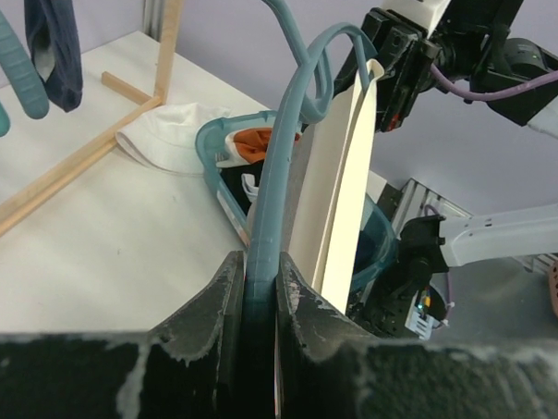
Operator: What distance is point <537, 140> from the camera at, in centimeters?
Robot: Around 77.5 cm.
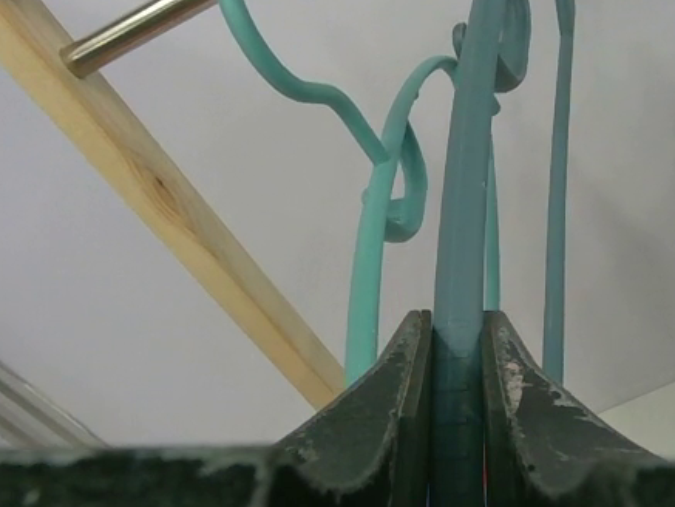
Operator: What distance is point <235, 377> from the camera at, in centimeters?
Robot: Around 64.8 cm.
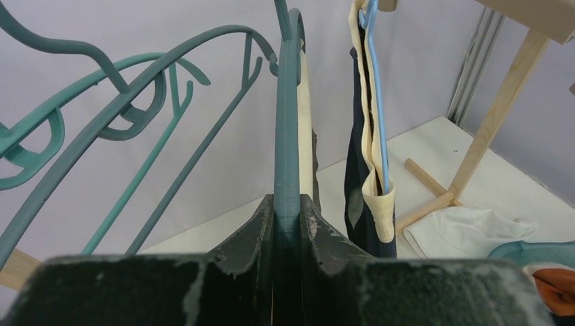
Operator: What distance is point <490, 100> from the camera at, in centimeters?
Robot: Around 72.8 cm.
